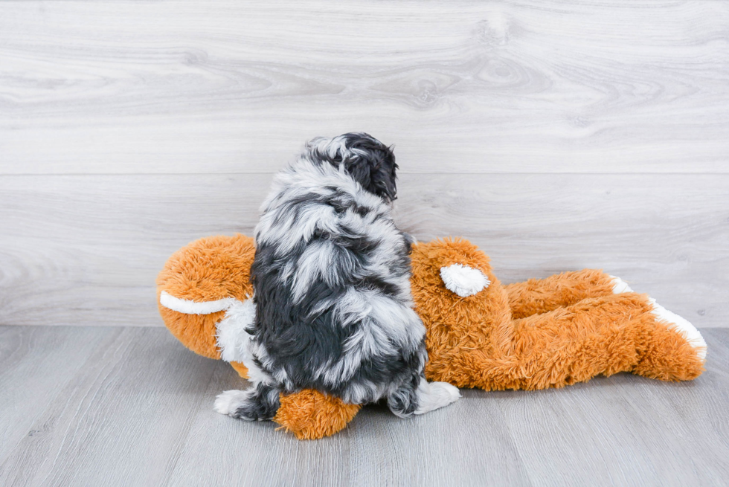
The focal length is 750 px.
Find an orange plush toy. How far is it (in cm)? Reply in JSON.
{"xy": [451, 320], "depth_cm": 84.6}
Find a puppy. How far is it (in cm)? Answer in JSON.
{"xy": [334, 289], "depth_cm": 74.7}
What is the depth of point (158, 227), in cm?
98.2
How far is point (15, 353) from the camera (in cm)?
96.4
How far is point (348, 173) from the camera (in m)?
0.789
